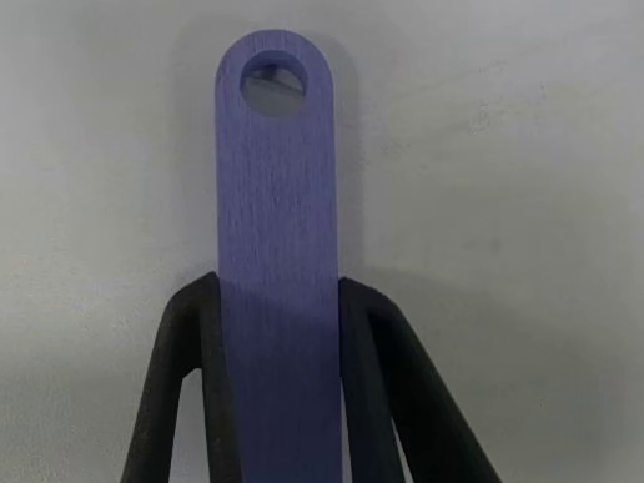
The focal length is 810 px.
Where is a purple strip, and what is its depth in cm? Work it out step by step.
Pixel: (272, 149)
Edge pixels: (222, 325), (337, 322)
Size in pixels = sqrt((337 - 222)^2 + (325 - 322)^2) = 115 px
Real size ≈ 1.6 cm
Distance = focal length * real size / size in pixels = 810 * 1.6 / 115 = 11.3 cm
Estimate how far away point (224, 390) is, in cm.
10.2
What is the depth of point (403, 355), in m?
0.106
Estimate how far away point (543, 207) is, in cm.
12.6
